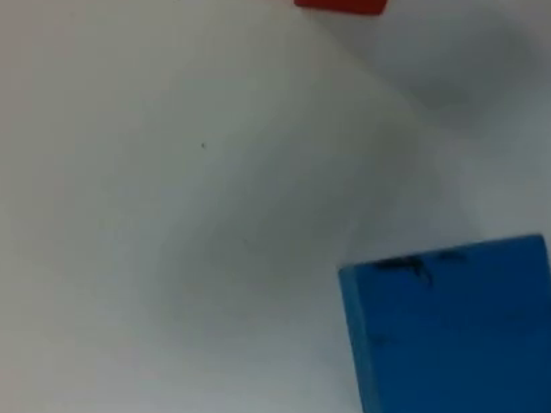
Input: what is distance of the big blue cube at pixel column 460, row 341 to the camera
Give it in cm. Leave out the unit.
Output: 20.5
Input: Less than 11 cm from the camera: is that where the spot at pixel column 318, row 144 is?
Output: No
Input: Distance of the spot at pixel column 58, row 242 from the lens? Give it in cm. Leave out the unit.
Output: 25.4
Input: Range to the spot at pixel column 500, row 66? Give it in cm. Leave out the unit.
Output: 26.4
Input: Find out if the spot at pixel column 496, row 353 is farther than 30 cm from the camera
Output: No
